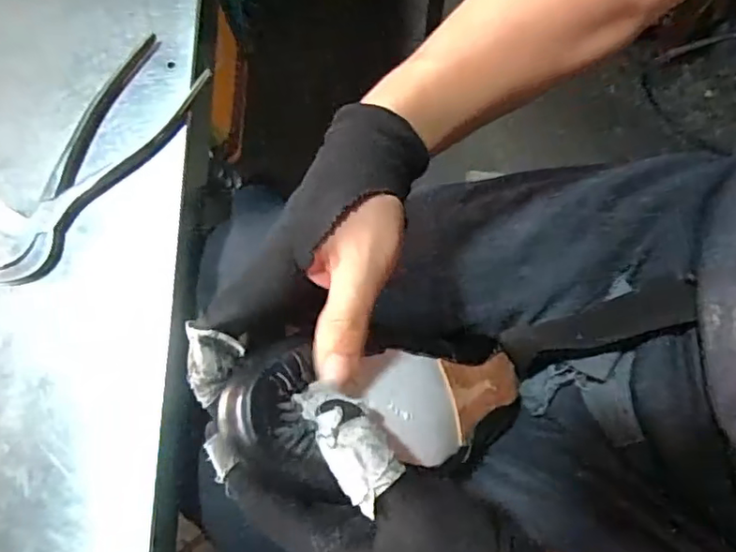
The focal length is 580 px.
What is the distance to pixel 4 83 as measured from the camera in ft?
1.392

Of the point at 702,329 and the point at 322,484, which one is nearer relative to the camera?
the point at 322,484

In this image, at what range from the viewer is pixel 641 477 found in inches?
14.81

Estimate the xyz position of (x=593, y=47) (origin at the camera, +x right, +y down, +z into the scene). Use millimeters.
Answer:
(121, -123, 315)

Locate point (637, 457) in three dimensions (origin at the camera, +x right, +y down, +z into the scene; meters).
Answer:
(0.177, 0.120, 0.380)

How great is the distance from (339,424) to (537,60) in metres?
0.209

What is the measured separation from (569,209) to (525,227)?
0.116ft

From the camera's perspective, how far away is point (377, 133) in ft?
0.930

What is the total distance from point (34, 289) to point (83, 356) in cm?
5.5

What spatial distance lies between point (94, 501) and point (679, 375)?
1.258 ft

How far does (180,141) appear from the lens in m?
0.409

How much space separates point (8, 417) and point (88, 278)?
0.099 m

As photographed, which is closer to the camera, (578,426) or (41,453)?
(41,453)

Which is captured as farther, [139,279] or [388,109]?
[139,279]

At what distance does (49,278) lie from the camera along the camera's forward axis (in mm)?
383

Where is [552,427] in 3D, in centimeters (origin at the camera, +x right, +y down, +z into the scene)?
(13.3, 10.9, 41.5)

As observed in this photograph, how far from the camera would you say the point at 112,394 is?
0.382 m

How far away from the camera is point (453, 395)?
0.358 meters

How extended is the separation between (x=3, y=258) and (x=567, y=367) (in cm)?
38.9

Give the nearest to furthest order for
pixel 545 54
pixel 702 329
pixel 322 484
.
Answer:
pixel 322 484, pixel 545 54, pixel 702 329

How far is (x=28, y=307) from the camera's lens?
0.382 metres

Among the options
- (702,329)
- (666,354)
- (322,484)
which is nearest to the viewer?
(322,484)

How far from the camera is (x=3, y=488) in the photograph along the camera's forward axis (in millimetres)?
358
